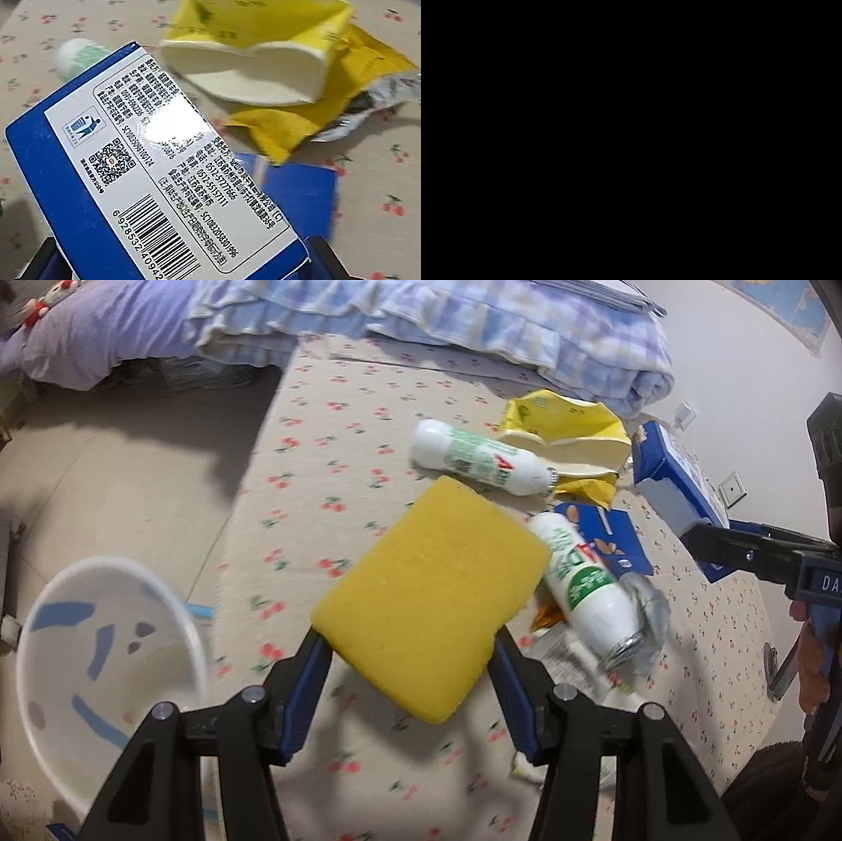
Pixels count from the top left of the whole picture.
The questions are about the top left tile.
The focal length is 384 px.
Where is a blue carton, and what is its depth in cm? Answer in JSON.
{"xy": [158, 204], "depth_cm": 10.4}
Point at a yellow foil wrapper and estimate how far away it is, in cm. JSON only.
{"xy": [364, 91], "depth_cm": 20.8}
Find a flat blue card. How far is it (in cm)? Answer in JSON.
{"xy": [298, 197], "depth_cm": 19.7}
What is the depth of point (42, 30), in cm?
32.9
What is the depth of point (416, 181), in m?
0.203
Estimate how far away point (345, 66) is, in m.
0.235
